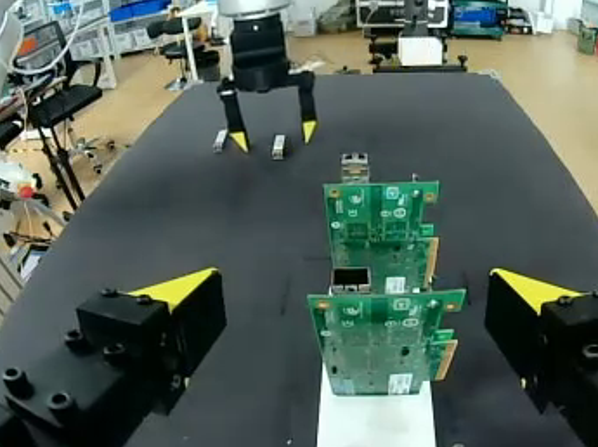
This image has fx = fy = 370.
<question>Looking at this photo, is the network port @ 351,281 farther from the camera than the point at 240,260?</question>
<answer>no</answer>
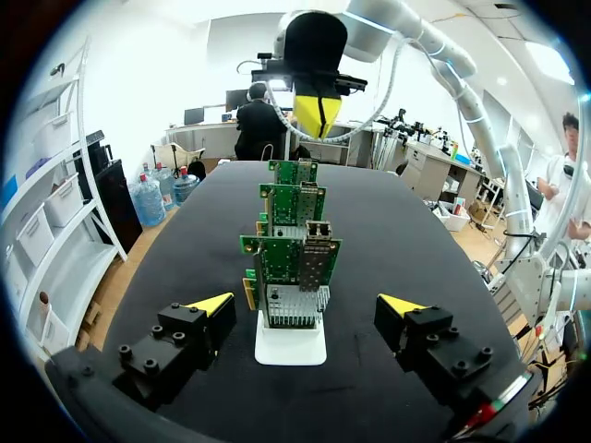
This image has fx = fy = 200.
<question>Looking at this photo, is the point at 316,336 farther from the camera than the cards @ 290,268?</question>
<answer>yes</answer>
